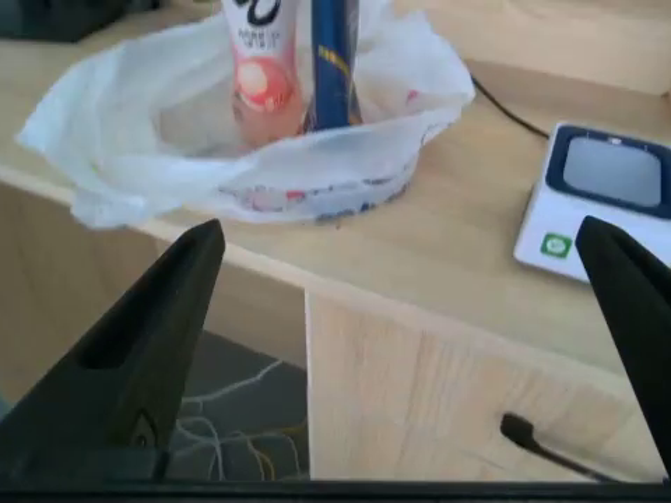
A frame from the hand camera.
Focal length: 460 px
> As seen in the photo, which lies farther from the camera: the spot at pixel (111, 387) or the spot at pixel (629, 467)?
the spot at pixel (629, 467)
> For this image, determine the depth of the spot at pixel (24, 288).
~101.0 centimetres
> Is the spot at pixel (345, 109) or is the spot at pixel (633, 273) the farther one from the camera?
the spot at pixel (345, 109)
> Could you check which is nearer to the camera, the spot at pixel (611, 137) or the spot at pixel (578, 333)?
the spot at pixel (578, 333)
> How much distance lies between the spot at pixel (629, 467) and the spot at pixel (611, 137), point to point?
~22.1 centimetres
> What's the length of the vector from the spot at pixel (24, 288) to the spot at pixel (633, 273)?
~116.5 centimetres
